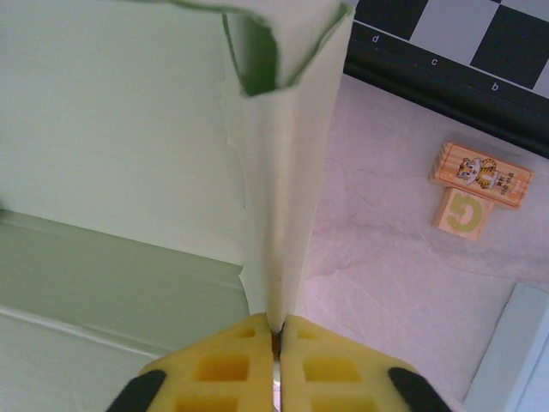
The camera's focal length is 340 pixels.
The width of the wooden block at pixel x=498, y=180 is 2.8 centimetres.
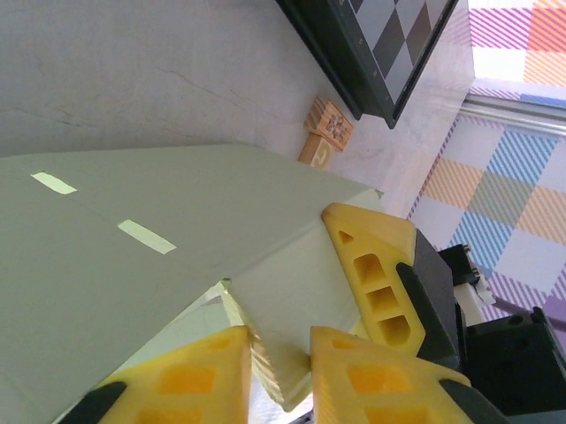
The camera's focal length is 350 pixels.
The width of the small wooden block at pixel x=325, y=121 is 2.9 centimetres.
